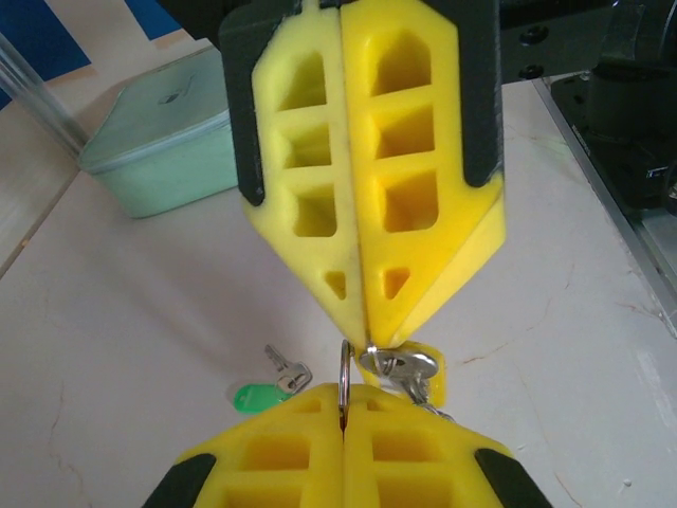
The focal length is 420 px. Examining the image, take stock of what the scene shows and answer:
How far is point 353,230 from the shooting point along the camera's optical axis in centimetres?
7.6

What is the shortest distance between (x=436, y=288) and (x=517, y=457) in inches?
8.04

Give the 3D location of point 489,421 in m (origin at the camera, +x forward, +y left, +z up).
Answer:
(0.246, -0.089, -0.100)

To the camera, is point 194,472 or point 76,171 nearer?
point 194,472

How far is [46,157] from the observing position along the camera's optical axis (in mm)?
701

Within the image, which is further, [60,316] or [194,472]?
[60,316]

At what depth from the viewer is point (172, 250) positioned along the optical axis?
46.7 cm

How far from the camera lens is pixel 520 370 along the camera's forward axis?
0.259 m

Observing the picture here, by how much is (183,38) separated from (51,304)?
0.421m

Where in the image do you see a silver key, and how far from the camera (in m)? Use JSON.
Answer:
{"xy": [394, 362], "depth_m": 0.085}

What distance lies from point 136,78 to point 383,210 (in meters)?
0.736

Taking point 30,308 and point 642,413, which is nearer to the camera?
point 642,413

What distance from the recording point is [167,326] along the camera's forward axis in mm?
389

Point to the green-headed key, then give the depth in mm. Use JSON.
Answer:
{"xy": [257, 397], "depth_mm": 305}

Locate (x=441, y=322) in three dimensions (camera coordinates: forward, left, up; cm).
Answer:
(29.9, -7.4, -5.0)

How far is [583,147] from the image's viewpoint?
0.363m

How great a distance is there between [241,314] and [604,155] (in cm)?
33.4

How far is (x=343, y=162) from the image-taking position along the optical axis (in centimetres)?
7.5

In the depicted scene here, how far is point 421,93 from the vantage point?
0.225 feet
